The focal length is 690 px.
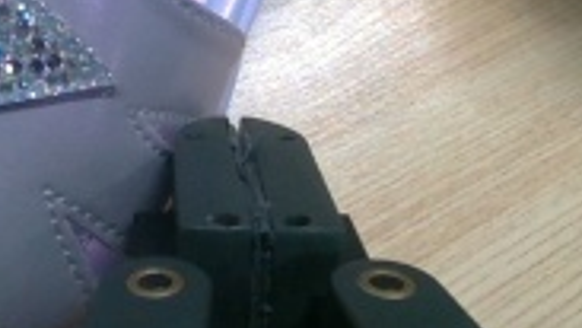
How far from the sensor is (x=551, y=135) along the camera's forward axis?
6.15 inches

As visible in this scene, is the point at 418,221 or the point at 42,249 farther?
the point at 418,221

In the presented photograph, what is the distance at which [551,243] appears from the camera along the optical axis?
0.146 m

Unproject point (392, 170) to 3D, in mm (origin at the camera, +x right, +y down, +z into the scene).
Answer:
(19, 1, 139)

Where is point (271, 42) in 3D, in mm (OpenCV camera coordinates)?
(-4, -24, 140)

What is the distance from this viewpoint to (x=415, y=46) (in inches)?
6.00

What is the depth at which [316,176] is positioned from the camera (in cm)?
9.3

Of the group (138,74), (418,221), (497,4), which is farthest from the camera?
(497,4)

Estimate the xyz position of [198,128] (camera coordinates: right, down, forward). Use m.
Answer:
(-0.014, -0.005, 0.099)

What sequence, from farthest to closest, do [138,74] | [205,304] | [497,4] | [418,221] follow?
[497,4], [418,221], [138,74], [205,304]

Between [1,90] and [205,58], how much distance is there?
0.098ft

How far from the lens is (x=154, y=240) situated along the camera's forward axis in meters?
0.087

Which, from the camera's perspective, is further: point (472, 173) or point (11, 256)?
point (472, 173)

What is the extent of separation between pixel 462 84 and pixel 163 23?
0.248 ft

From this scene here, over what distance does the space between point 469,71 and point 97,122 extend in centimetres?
9.0

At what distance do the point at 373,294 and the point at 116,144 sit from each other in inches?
1.57

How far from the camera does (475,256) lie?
5.46 inches

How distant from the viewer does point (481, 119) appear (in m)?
0.151

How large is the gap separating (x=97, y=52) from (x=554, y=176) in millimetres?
101

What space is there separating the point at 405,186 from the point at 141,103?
0.062m

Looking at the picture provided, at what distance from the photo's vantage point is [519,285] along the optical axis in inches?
5.50

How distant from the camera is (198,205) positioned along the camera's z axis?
8.3 centimetres
